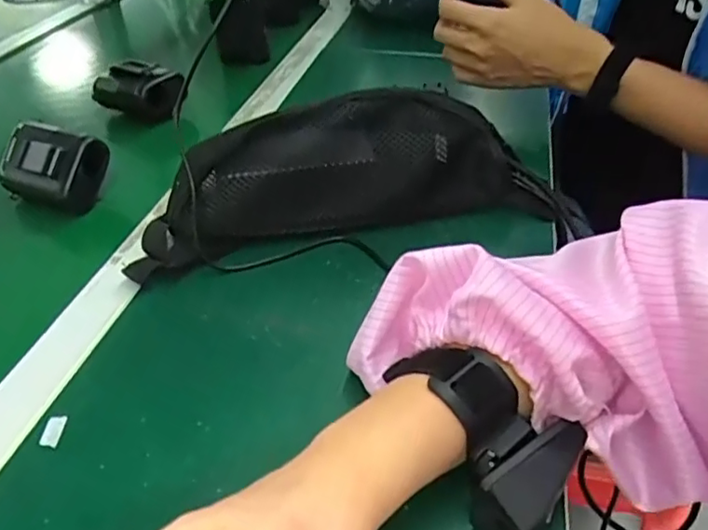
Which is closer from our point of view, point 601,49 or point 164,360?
point 164,360

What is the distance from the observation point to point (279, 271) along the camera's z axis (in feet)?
1.48

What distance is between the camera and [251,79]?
792 millimetres

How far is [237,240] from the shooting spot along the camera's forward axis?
46.2 cm

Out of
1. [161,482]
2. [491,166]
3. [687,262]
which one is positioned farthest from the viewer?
[491,166]

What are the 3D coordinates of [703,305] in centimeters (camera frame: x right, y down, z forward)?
(15.1, 1.7, 25.6)

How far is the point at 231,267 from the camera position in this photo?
0.45 metres

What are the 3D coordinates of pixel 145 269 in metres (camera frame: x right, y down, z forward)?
(-0.154, 0.003, 0.437)

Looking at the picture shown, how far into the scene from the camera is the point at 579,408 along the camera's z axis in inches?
11.43

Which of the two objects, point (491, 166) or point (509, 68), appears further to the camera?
point (509, 68)

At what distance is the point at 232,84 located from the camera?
78.8 cm

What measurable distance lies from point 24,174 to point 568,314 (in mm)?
463

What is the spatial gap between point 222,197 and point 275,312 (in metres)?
0.10

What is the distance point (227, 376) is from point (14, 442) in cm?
12.3

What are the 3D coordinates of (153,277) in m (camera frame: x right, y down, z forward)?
(-0.148, 0.009, 0.436)

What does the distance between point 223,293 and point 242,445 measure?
0.13 meters

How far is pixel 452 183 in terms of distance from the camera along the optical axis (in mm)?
484

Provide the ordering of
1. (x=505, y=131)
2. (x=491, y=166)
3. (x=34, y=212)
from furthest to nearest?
(x=505, y=131) → (x=34, y=212) → (x=491, y=166)

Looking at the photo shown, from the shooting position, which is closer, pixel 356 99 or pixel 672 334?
pixel 672 334

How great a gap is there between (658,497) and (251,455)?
0.718 feet

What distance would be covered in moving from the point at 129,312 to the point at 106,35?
83.4cm

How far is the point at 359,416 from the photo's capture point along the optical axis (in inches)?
10.89

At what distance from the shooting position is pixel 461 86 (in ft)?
2.14
